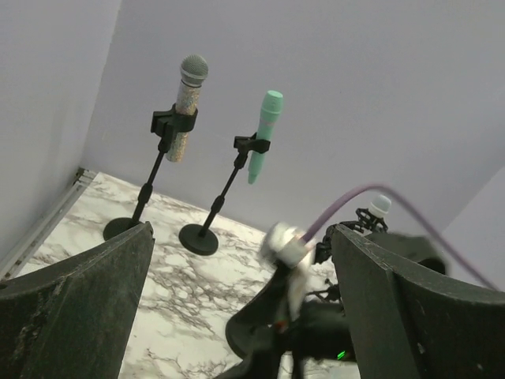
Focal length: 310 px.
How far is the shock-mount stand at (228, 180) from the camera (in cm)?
77.9
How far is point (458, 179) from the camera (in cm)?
101.2
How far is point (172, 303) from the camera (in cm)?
63.0
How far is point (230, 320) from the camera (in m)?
0.649
